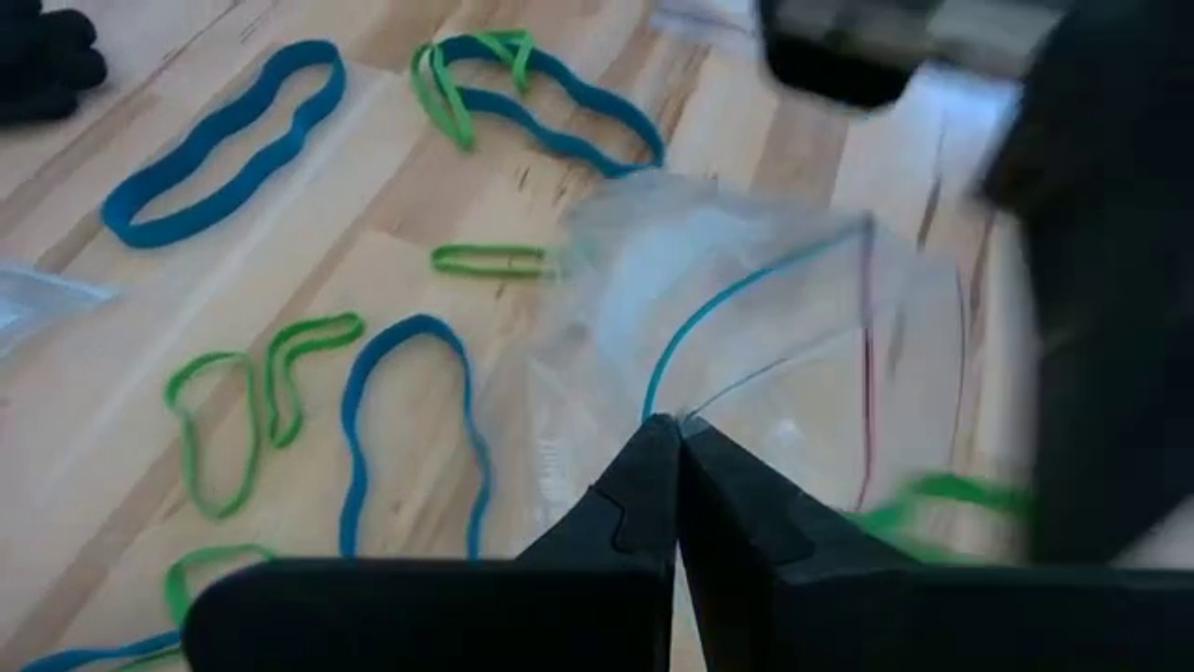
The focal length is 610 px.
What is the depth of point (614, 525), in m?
0.07
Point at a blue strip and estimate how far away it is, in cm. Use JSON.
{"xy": [159, 232], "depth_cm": 29.3}
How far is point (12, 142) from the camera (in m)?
0.32
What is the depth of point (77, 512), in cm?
23.3
